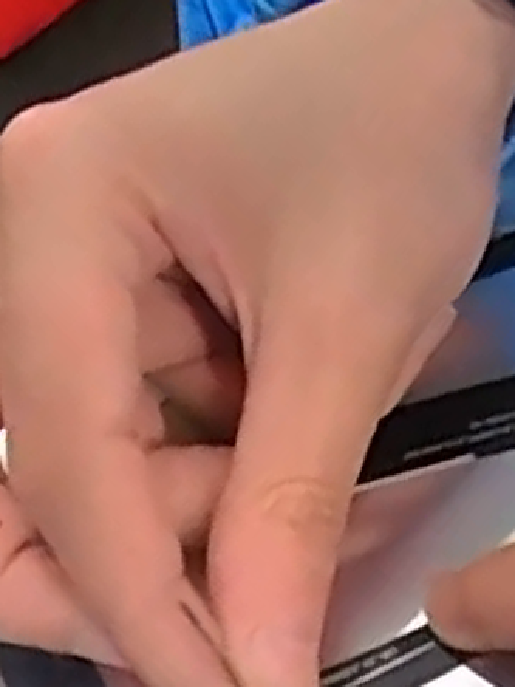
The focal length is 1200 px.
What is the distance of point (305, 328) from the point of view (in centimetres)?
16.6

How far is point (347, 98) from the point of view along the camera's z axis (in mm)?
174

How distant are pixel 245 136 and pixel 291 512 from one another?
2.04 inches

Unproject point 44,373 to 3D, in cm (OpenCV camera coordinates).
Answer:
(-2.7, 0.4, 15.0)

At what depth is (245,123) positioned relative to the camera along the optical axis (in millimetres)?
167

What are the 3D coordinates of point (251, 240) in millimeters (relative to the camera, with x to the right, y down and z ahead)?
(-1, -14, 165)

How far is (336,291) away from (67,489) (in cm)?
4.7

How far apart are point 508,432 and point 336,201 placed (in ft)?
0.17

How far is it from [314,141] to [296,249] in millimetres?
16

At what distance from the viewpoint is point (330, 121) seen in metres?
0.17

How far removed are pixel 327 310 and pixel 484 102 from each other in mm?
44

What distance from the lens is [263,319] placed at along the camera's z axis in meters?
0.17

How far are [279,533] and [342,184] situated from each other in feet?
0.16

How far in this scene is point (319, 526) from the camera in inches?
6.38

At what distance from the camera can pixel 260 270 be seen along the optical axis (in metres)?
0.17

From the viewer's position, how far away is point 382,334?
0.17 metres

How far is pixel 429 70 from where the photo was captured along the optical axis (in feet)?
0.59

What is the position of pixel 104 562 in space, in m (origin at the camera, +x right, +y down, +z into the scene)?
(-0.019, 0.027, 0.149)
